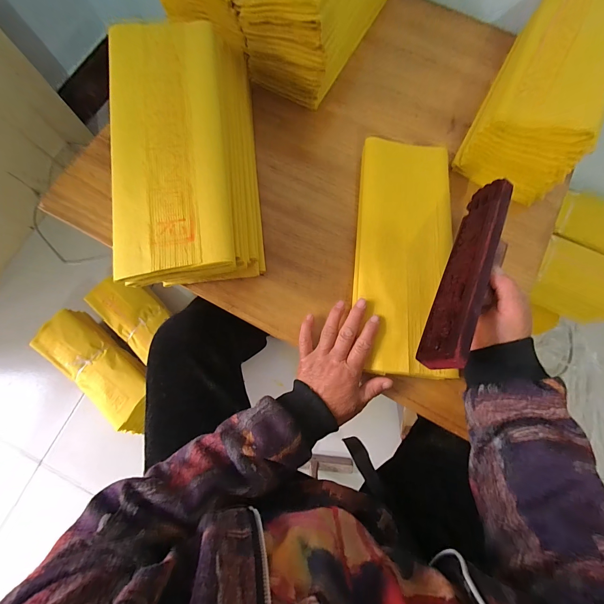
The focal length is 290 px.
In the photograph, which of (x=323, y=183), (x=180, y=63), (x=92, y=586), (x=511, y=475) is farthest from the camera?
(x=323, y=183)

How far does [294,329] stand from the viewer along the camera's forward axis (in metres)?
0.385

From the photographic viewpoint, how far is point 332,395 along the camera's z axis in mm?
336

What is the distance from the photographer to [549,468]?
24.7 cm

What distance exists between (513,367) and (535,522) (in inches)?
5.10

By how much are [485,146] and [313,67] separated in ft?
0.861

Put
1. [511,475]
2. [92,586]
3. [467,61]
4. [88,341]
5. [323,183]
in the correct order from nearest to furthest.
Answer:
[92,586] < [511,475] < [323,183] < [467,61] < [88,341]

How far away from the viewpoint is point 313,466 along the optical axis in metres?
0.717

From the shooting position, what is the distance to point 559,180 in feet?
1.279

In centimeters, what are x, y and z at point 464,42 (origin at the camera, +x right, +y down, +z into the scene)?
(27.6, -44.1, 49.8)

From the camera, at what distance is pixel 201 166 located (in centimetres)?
31.0

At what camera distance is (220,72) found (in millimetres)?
361

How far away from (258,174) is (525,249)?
0.399m

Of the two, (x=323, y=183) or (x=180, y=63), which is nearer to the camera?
(x=180, y=63)

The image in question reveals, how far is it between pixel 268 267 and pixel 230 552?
29.5 centimetres

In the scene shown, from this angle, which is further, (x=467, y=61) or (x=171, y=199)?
(x=467, y=61)

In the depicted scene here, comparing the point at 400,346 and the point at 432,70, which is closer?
the point at 400,346

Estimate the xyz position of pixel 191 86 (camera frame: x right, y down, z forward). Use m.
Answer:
(-0.127, -0.246, 0.335)

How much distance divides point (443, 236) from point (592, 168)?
0.926m

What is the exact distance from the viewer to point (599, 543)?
214mm

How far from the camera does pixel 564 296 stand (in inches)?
24.89

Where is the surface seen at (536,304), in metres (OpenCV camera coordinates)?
(0.536, 0.005, 0.669)

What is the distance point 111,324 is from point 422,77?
82.3 centimetres
